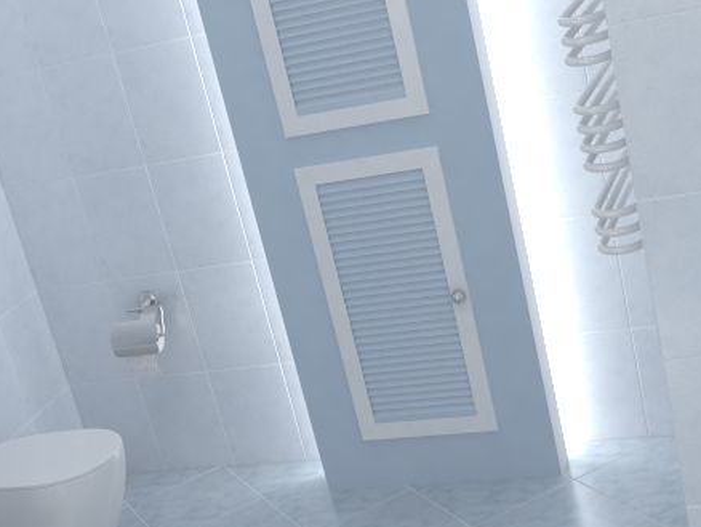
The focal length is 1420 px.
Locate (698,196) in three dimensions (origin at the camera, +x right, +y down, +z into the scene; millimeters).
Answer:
(647, -122, 2692)

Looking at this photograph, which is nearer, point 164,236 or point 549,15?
point 549,15

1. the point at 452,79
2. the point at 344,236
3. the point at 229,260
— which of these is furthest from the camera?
the point at 229,260

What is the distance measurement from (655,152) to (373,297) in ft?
4.36

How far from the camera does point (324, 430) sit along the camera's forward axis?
408 cm

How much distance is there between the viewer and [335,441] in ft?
13.4

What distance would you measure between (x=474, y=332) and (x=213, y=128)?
951 millimetres

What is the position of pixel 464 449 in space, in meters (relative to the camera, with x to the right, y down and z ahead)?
(0.32, 0.52, 3.97)

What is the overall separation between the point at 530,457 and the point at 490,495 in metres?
0.15

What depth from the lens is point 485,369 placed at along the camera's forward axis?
386cm

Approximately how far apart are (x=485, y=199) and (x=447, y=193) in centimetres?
10

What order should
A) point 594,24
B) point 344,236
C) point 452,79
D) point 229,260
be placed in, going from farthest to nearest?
point 229,260
point 344,236
point 452,79
point 594,24

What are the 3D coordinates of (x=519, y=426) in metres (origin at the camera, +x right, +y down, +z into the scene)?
(0.46, 0.45, 3.89)

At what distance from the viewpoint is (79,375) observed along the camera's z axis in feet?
14.9

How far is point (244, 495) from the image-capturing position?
4.25m

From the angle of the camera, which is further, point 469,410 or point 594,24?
point 469,410

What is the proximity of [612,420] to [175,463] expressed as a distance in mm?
1424

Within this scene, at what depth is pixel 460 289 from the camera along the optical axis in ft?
12.4

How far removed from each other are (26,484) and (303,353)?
0.85 metres

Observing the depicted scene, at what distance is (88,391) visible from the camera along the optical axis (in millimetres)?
4545

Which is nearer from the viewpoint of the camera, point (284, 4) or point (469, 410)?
point (284, 4)

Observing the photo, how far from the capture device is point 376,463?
13.4 ft

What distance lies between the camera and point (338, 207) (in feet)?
12.5
